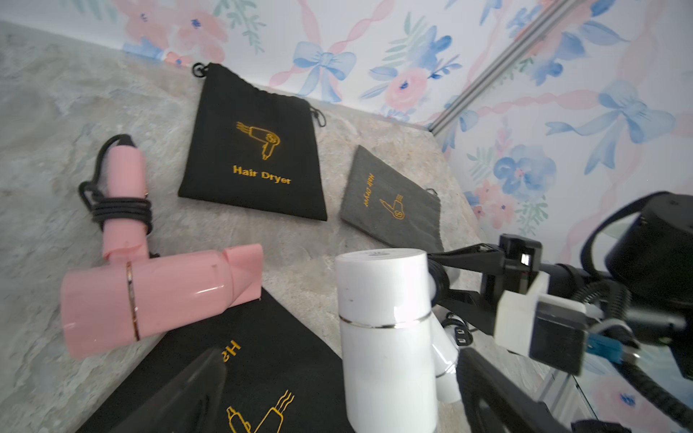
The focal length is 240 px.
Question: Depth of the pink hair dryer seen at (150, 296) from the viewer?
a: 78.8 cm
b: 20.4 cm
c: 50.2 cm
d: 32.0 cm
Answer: b

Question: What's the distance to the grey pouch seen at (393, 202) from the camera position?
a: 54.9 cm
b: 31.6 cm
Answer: a

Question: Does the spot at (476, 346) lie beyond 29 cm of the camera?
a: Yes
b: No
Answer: a

